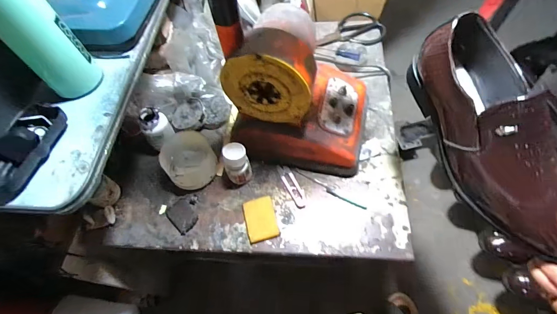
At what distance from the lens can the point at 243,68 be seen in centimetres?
39.6

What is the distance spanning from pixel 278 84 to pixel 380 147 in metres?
0.25

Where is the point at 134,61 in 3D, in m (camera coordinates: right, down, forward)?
(-0.216, -0.142, 0.438)

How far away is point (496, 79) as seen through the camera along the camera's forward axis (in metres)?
0.34

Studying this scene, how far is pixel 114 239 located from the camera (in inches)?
19.70

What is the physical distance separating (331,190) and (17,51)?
0.47 meters

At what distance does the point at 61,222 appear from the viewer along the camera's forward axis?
0.46 metres

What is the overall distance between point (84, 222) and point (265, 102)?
0.37 meters

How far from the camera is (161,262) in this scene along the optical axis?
760 mm

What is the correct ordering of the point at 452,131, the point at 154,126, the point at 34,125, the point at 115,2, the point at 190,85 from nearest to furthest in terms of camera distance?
the point at 452,131, the point at 34,125, the point at 115,2, the point at 154,126, the point at 190,85

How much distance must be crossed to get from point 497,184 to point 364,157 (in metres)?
0.25

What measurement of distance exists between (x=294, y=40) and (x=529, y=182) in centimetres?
30.3

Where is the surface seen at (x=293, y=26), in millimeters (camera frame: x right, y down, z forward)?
(21, -190, 424)

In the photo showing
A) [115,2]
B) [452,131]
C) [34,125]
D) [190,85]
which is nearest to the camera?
[452,131]

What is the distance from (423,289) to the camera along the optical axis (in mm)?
830

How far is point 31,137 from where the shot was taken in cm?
34.6

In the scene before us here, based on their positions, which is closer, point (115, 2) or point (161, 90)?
point (115, 2)

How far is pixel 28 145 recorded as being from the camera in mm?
378

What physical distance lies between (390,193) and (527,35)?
556 millimetres

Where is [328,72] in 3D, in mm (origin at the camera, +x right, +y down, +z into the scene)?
(93, -158, 548)

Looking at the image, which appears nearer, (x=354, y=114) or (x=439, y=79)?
(x=439, y=79)

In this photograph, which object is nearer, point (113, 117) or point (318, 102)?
point (113, 117)

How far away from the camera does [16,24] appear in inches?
12.19
